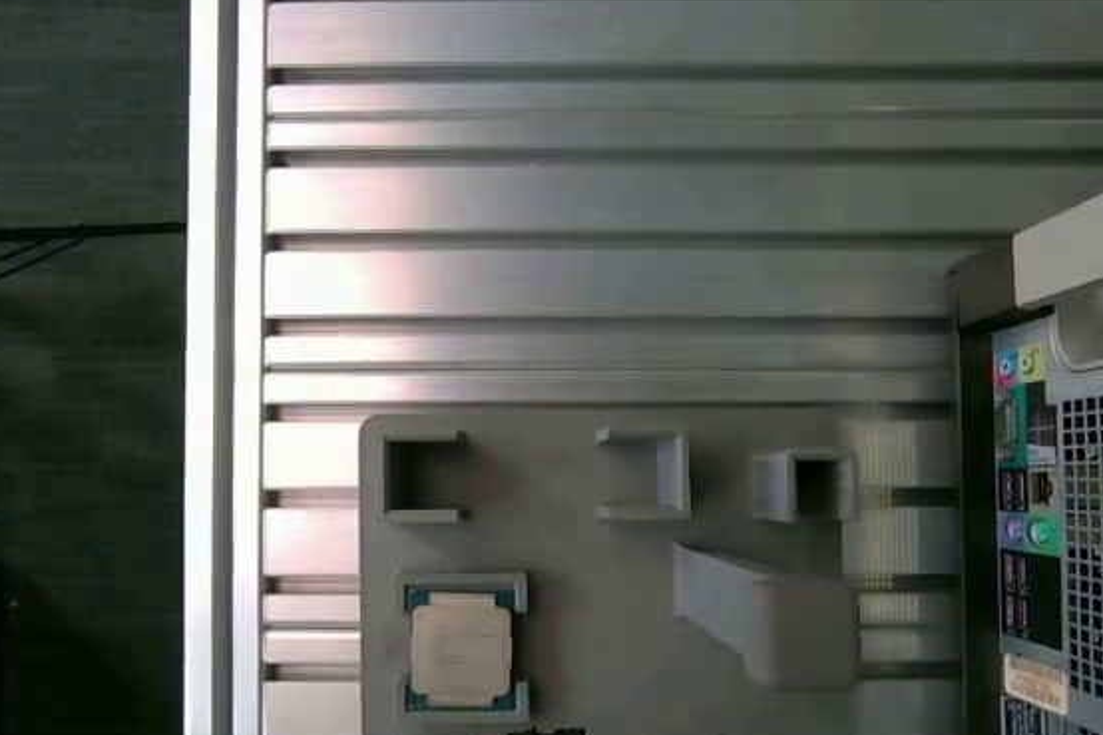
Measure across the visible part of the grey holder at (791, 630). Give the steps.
Actual size ≈ 2.9 cm
Opposite edges: (750, 675), (774, 574)
Size in pixels = √((774 - 750)² + (675 - 574)²) = 104 px
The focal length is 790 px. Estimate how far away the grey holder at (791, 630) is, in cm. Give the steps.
Distance = focal length · actual size / size in pixels = 790 · 2.9 / 104 = 22.0 cm
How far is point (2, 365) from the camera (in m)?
1.227
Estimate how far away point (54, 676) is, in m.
1.197
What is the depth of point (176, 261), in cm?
122.7
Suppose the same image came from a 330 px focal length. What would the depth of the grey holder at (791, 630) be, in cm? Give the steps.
Distance = focal length · actual size / size in pixels = 330 · 2.9 / 104 = 9.2 cm
